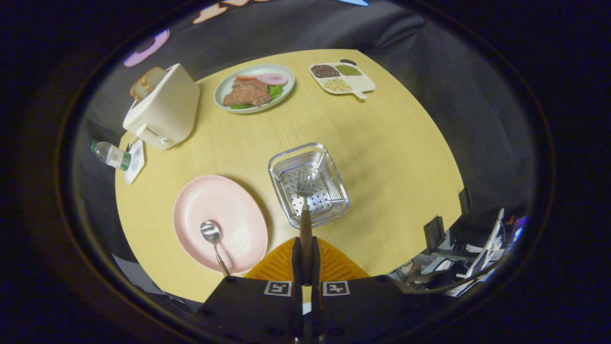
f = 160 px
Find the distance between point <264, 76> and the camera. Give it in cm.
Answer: Depth: 32.4 cm.
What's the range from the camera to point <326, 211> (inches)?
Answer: Close to 10.1 in.
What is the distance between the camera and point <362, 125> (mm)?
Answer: The depth is 333 mm.
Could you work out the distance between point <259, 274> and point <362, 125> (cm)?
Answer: Around 36.8 cm, point to point.
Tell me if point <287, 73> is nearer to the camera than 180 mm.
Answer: No
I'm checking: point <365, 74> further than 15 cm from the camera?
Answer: Yes
